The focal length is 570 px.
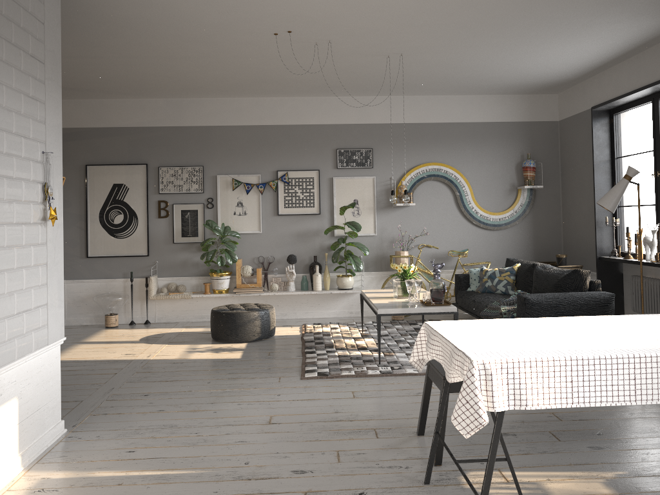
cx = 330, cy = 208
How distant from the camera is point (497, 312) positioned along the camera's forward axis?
5571 mm

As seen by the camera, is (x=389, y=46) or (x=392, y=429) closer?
(x=392, y=429)

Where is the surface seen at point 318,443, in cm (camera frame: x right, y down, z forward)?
(-7, 137, 332)

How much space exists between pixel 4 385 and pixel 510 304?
4.36m

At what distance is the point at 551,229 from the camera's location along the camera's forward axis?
25.9 feet

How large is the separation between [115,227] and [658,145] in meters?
6.59

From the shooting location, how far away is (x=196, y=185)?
301 inches

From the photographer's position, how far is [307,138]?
7764 mm

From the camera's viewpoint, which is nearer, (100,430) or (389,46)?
(100,430)

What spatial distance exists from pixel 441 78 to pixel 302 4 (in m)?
2.92

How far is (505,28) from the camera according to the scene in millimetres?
5131

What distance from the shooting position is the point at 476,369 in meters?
2.03

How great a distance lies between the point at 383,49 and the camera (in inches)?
224

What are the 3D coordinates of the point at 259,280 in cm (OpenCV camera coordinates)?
(-92, 93, 742)

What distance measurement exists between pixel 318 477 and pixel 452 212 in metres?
5.41

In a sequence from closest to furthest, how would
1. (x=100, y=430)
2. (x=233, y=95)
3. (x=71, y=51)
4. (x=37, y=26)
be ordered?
(x=37, y=26), (x=100, y=430), (x=71, y=51), (x=233, y=95)

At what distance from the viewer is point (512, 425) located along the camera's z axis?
11.6 ft

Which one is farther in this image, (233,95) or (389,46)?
(233,95)

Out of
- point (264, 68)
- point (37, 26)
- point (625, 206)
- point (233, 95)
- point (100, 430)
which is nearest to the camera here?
point (37, 26)

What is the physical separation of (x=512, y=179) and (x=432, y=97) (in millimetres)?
1582

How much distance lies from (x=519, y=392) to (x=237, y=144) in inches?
243

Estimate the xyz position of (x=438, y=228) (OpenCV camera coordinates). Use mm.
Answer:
(1490, 274, 7824)

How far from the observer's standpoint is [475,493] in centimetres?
216
